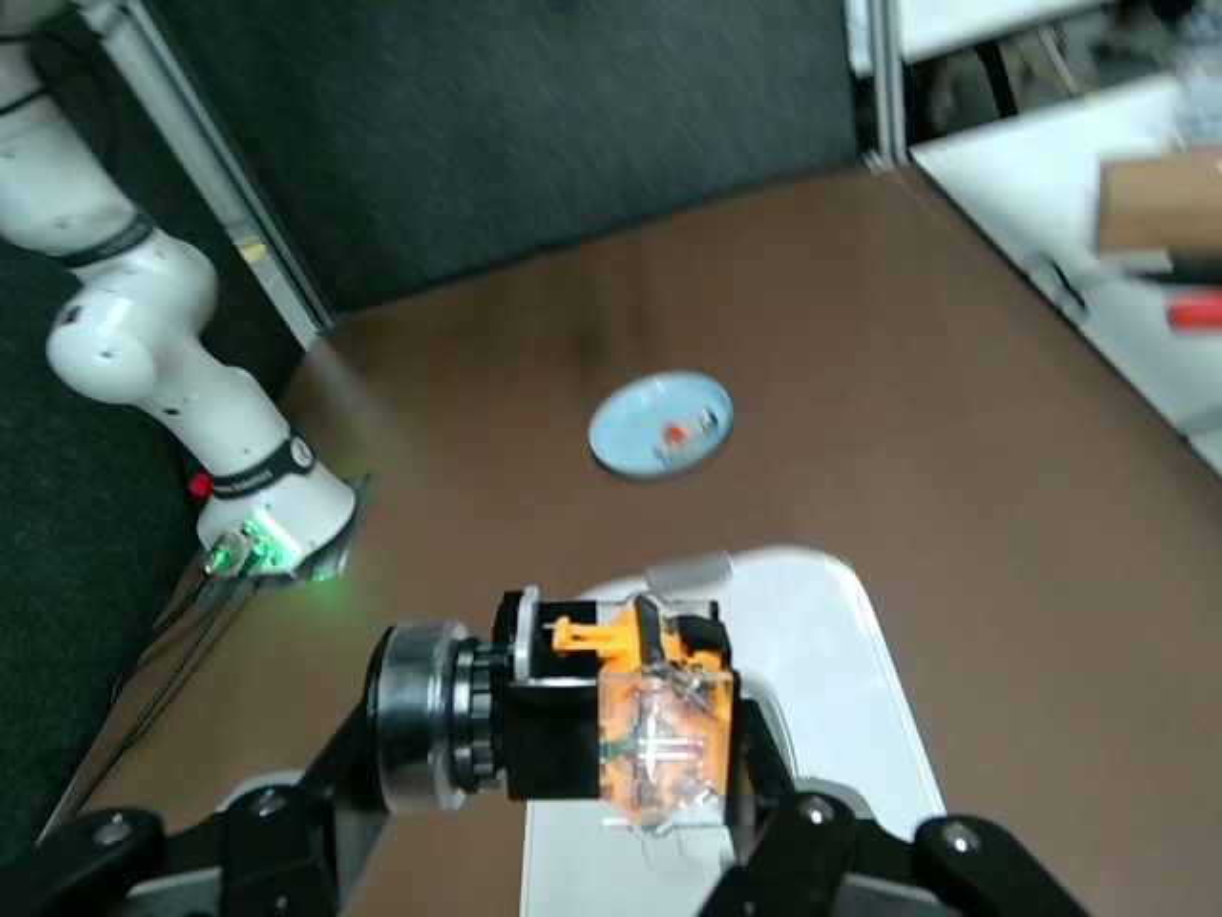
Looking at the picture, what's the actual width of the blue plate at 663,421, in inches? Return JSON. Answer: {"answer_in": 7.2}
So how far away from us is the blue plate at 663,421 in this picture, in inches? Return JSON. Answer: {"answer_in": 37.0}
